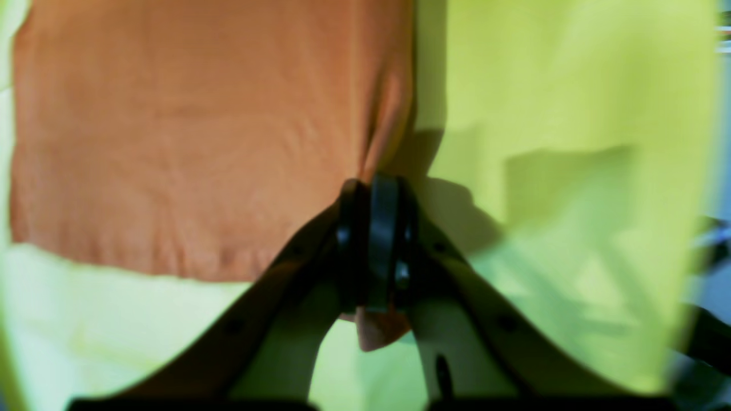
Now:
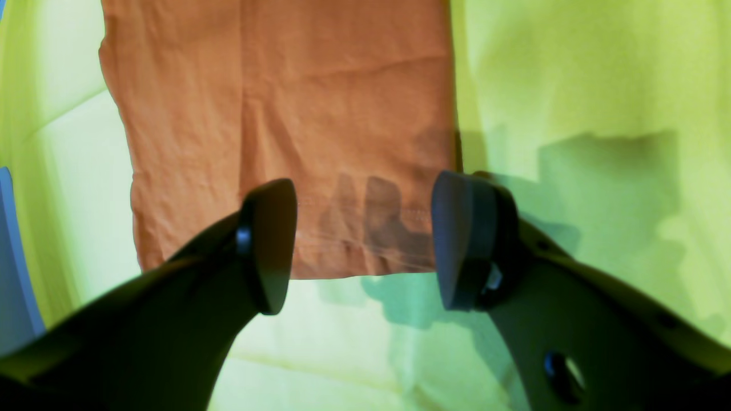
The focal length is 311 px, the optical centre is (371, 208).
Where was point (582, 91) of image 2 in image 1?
[456, 144]
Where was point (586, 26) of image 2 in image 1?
[462, 86]
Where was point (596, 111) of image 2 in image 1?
[466, 164]
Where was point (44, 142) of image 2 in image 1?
out of view
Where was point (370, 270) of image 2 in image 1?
hidden
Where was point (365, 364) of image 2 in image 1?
hidden
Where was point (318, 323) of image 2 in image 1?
hidden
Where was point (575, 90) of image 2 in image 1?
[451, 142]
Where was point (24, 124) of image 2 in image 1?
out of view
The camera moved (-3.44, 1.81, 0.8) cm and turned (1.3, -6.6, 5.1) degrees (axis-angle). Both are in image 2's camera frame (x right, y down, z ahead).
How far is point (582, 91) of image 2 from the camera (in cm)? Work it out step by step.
Same point in image 1: (456, 144)
Lens distortion: small
With the camera's turn undone = (456, 144) rotated by (-1.3, 6.6, -5.1) degrees = (489, 140)
Parallax in x = 489 − 582 = -93 px
Pixels from centre = 489 − 371 = 118 px
Depth = (focal length × move right − pixels from centre × move ahead) / parallax = (311 × (-3.44) − 118 × 0.8) / (-93) = (-1069.84 − 94.4) / (-93) = -1164.24 / (-93) = 12.5 cm
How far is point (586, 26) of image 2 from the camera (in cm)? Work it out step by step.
Same point in image 1: (462, 86)
Lens distortion: small
With the camera's turn undone = (462, 86) rotated by (-1.3, 6.6, -5.1) degrees = (490, 80)
Parallax in x = 490 − 586 = -96 px
Pixels from centre = 490 − 371 = 119 px
Depth = (focal length × move right − pixels from centre × move ahead) / parallax = (311 × (-3.44) − 119 × 0.8) / (-96) = (-1069.84 − 95.2) / (-96) = -1165.04 / (-96) = 12.1 cm
